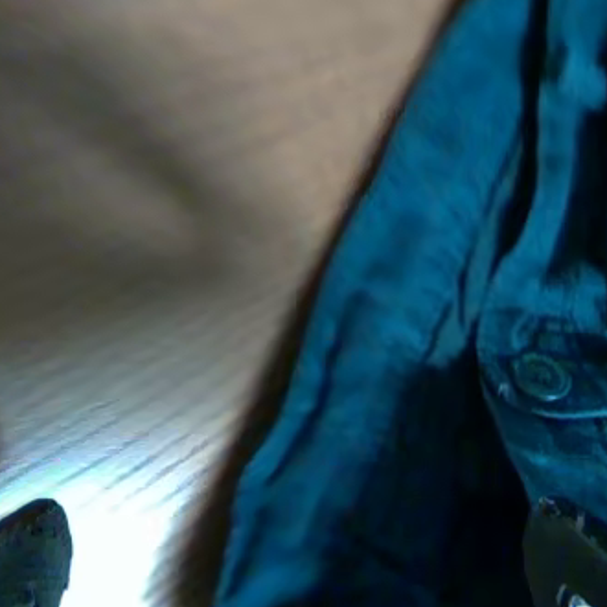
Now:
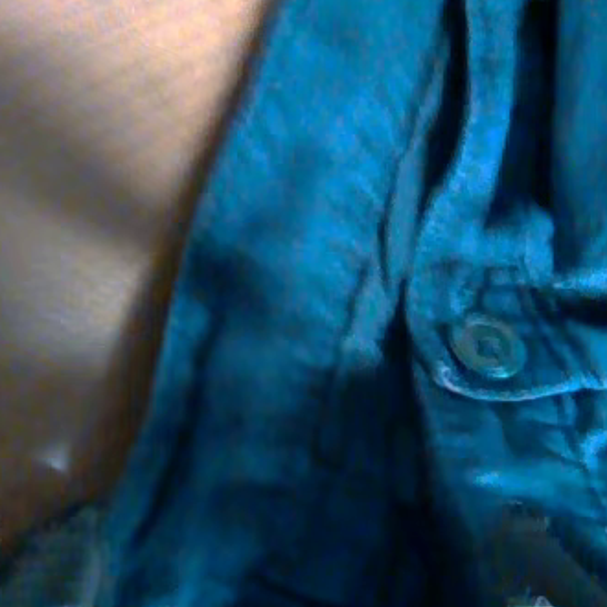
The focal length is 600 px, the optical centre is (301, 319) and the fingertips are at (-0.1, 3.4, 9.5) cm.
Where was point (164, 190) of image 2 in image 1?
[312, 241]
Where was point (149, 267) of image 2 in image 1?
[296, 297]
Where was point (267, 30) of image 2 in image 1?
[389, 136]
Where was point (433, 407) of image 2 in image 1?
[499, 416]
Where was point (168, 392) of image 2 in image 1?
[301, 388]
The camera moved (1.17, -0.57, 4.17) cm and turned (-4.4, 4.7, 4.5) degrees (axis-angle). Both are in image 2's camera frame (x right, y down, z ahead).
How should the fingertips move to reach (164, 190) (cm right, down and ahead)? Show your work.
Same point in image 1: (312, 241)
Lens distortion: small
Without the rotation = (312, 241) rotated by (4.4, -4.7, -4.5) degrees = (254, 195)
Parallax in x = 254 - 164 = 90 px
Pixels from centre = 254 - 301 = -47 px
Depth = (focal length * move right - pixels from centre * move ahead) / parallax = (600 * 1.17 - (-47) * 4.17) / 90 = (702 - (-195.99)) / 90 = 897.99 / 90 = 10.0 cm
Right of the camera = (x - centre x) * depth / focal length = (164 - 301) * 10.0 / 600 = -2.3 cm
Down from the camera = (y - centre y) * depth / focal length = (190 - 319) * 10.0 / 600 = -2.1 cm
From the fingertips = (right, down, depth) - fingertips = (-2.3, -2.1, 10.0) - (-0.1, 3.4, 9.5) = (-2.2, -5.5, 0.5) cm
Is that point where the fingertips would close? no
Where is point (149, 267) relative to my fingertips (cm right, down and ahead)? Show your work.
Same point in image 1: (296, 297)
Lens distortion: small
Without the rotation = (296, 297) rotated by (4.4, -4.7, -4.5) degrees = (243, 253)
Parallax in x = 243 - 149 = 94 px
Pixels from centre = 243 - 301 = -58 px
Depth = (focal length * move right - pixels from centre * move ahead) / parallax = (600 * 1.17 - (-58) * 4.17) / 94 = (702 - (-241.86)) / 94 = 943.86 / 94 = 10.0 cm
Right of the camera = (x - centre x) * depth / focal length = (149 - 301) * 10.0 / 600 = -2.5 cm
Down from the camera = (y - centre y) * depth / focal length = (267 - 319) * 10.0 / 600 = -0.9 cm
From the fingertips = (right, down, depth) - fingertips = (-2.5, -0.9, 10.0) - (-0.1, 3.4, 9.5) = (-2.4, -4.3, 0.5) cm
Is that point where the fingertips would close? no
